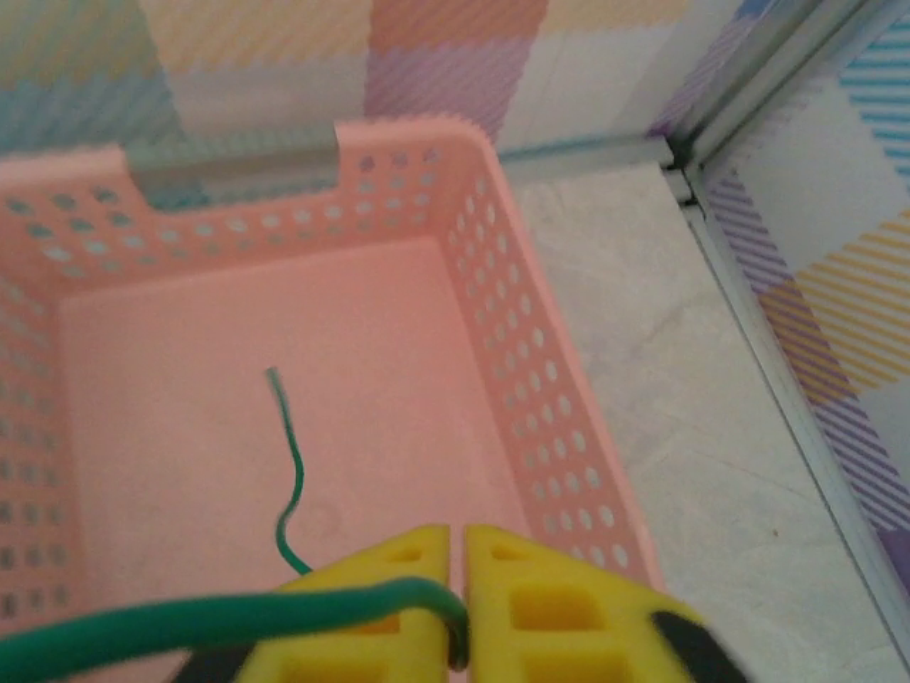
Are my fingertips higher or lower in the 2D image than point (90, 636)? higher
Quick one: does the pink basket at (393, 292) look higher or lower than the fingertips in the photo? higher
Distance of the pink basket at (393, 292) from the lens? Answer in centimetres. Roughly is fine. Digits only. 30
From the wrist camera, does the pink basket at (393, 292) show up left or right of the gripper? left
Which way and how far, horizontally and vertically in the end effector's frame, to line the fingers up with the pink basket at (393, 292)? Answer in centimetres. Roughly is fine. 3 left / 3 down
